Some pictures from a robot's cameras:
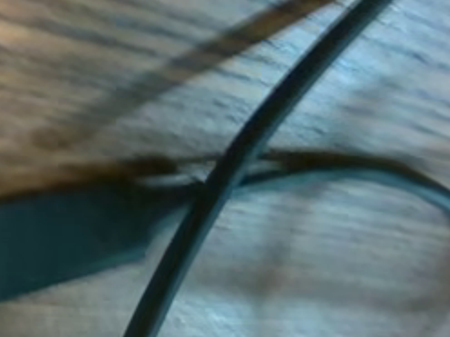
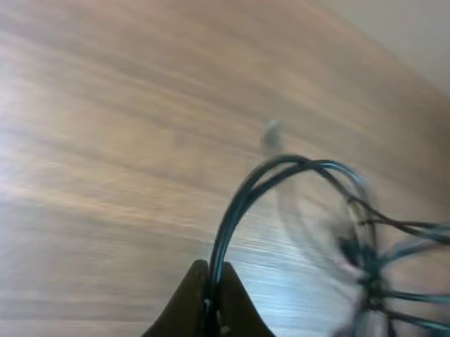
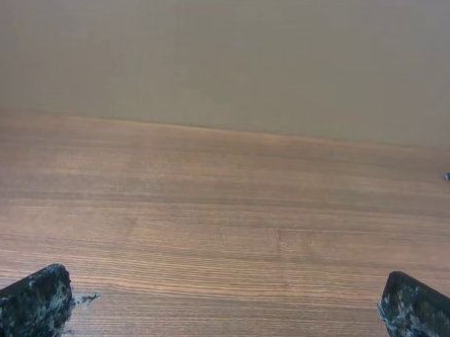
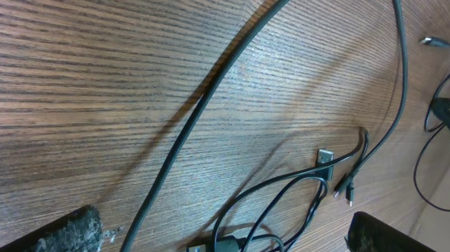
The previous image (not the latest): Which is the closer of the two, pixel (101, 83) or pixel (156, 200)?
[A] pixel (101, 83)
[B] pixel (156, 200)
B
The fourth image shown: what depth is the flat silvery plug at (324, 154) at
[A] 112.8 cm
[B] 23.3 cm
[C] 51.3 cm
B
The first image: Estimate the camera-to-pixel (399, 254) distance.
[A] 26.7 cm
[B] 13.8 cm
B
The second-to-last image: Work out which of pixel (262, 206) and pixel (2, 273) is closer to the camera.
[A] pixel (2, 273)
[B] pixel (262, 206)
A
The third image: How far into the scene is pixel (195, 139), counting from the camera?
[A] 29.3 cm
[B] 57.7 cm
B
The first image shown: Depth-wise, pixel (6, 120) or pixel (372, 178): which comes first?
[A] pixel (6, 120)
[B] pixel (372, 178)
A
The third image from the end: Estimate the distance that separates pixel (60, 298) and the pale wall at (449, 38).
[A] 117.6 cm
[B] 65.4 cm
B
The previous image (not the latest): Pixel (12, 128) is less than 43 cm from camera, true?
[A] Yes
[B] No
B
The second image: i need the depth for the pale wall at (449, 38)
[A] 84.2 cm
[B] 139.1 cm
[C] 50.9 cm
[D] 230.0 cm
C
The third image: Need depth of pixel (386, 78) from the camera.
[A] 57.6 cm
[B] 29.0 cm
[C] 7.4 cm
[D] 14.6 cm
A
